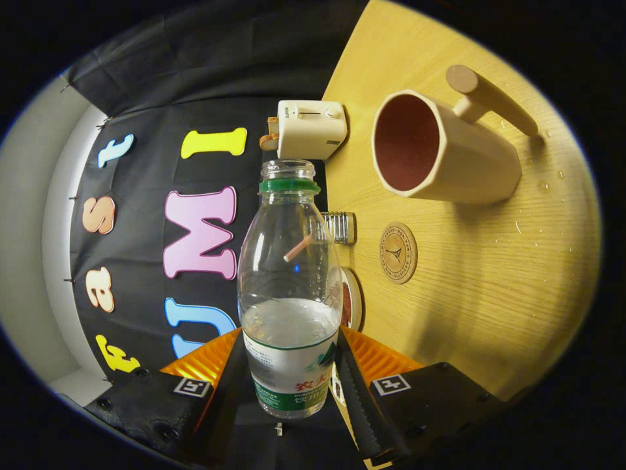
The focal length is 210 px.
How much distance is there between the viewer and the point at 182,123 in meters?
0.729

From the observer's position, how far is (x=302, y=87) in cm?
77.9

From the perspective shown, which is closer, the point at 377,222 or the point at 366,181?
the point at 377,222

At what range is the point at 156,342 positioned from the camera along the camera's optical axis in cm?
57.6

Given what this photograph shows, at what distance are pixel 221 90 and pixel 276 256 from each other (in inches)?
44.09

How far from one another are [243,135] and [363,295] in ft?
2.593

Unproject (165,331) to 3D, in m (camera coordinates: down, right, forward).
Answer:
(0.420, -0.557, 0.591)

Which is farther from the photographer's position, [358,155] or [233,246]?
[233,246]

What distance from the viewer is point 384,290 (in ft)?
1.012

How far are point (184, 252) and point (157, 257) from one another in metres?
0.127

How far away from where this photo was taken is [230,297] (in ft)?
2.119

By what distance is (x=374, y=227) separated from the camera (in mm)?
357

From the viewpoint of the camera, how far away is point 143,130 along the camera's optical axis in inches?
27.53

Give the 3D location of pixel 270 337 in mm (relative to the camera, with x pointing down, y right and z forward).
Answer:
(59, -20, 95)

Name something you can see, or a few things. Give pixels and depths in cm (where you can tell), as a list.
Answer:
- round coaster [398,252]: 27.7 cm
- small toaster [310,128]: 41.1 cm
- tabletop [477,281]
- bottle [289,287]: 9.9 cm
- cup [438,147]

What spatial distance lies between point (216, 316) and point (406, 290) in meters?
0.635

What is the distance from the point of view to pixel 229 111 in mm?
765

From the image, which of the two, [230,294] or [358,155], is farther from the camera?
[230,294]
